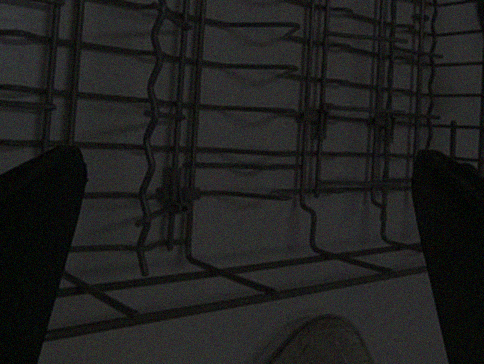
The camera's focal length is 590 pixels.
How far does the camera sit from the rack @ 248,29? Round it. About 43 centimeters.
